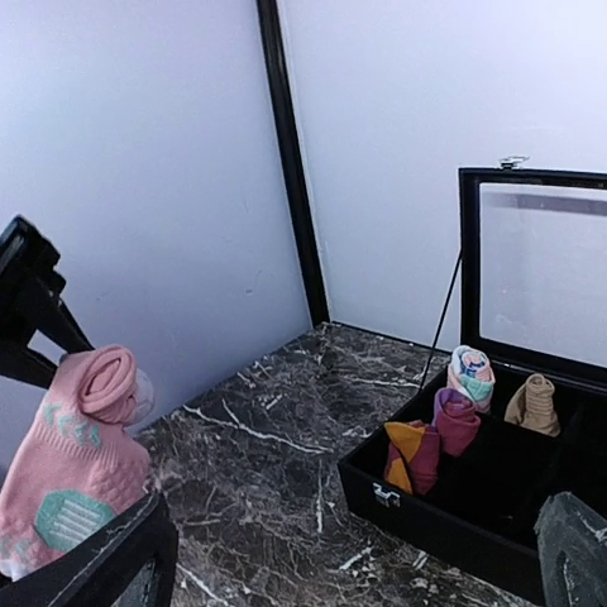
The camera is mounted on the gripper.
Prompt: With x increasing rightward, is the step dx from the pink fabric located at [455, 420] to the image centre positive?
Response: No

Prompt: Going to the sock located at [469, 373] and then back again, does the gripper move rightward first, in the camera's view?
Response: Yes

